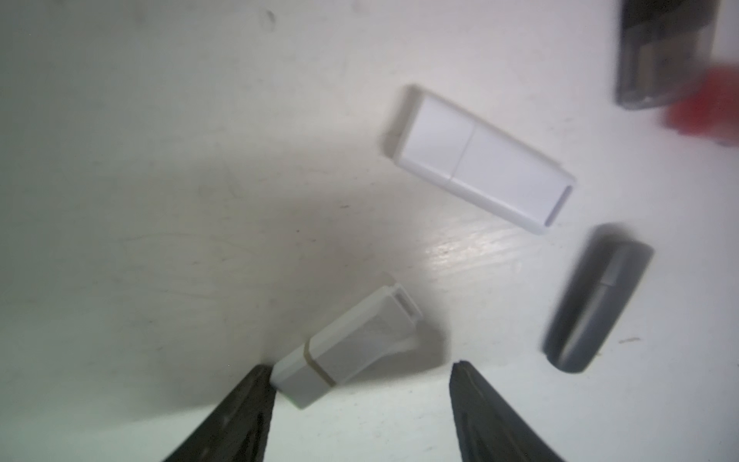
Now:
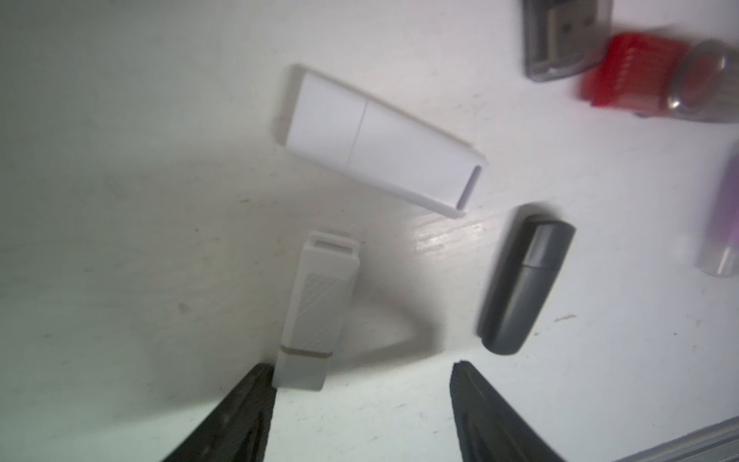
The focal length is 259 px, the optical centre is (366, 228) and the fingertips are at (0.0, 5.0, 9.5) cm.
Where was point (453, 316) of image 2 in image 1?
[520, 331]
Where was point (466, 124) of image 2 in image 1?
[555, 144]
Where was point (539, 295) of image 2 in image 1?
[611, 314]
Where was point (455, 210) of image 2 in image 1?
[542, 226]
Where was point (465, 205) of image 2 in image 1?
[553, 222]
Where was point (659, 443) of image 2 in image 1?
out of view
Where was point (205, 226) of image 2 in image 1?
[305, 228]
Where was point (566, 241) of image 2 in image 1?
[644, 262]
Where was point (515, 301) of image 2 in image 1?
[588, 319]
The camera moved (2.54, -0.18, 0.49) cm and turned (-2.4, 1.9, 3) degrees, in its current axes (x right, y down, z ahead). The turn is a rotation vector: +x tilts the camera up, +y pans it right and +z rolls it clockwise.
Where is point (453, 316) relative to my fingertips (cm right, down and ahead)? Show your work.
Match in image 1: (520, 331)
Lens distortion: small
Corrected for the turn = (520, 331) rotated by (2.4, -1.9, -3) degrees = (511, 309)
Shift in x = 511 - 453 = 58 px
Pixels from centre = 511 - 366 = 145 px
Depth = (focal length * move right - pixels from centre * move ahead) / shift = (259 * 2.54 - 145 * 0.49) / 58 = (657.86 - 71.05) / 58 = 586.81 / 58 = 10.1 cm
Right of the camera ≈ 3.4 cm
Down from the camera ≈ 3.2 cm
Offset = (right, down, depth) - fingertips = (3.4, 3.2, 10.1) - (0.0, 5.0, 9.5) = (3.4, -1.8, 0.6) cm
Between the fingers? maybe
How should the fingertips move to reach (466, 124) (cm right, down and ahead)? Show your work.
Match in image 1: (555, 144)
Lens distortion: small
Corrected for the turn = (555, 144) rotated by (2.4, -1.9, -3) degrees = (540, 124)
Shift in x = 540 - 466 = 74 px
Pixels from centre = 540 - 366 = 174 px
Depth = (focal length * move right - pixels from centre * move ahead) / shift = (259 * 2.54 - 174 * 0.49) / 74 = (657.86 - 85.26) / 74 = 572.6 / 74 = 7.7 cm
Right of the camera ≈ 3.0 cm
Down from the camera ≈ -2.9 cm
Offset = (right, down, depth) - fingertips = (3.0, -2.9, 7.7) - (0.0, 5.0, 9.5) = (3.0, -7.9, -1.8) cm
Between the fingers? no
